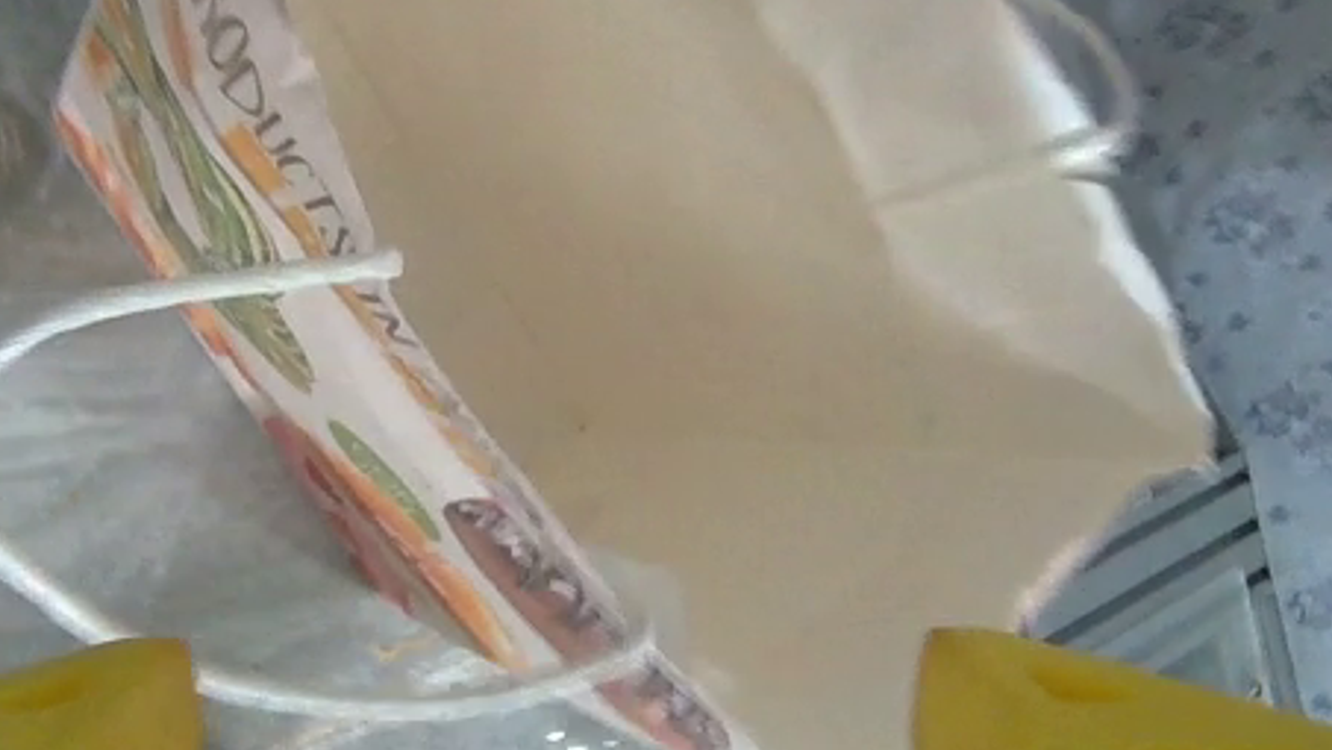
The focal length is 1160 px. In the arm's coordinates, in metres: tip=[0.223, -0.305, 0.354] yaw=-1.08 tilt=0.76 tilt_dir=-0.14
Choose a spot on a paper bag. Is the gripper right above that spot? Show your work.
Paper bag: at (765, 313)
Going straight down, the gripper lands at: (60, 499)
Offset right in the image ~ 0.172 m
Offset up in the image ~ 0.056 m
Image right, in the arm's axes = (cos(yaw), sin(yaw)) = (cos(-1.08), sin(-1.08)) = (0.471, -0.882)
Image up, in the arm's axes = (-sin(yaw), cos(yaw)) = (0.882, 0.471)
Move = offset right * image right + offset up * image up = 0.172 * (0.471, -0.882) + 0.056 * (0.882, 0.471) = (0.130, -0.125) m
Goal = tip + move = (0.223, -0.305) + (0.130, -0.125) = (0.353, -0.430) m
Distance to move = sqrt(0.130**2 + (-0.125)**2) = 0.180 m
Lined up (within 0.02 m)? 0.180 >= 0.02, so no
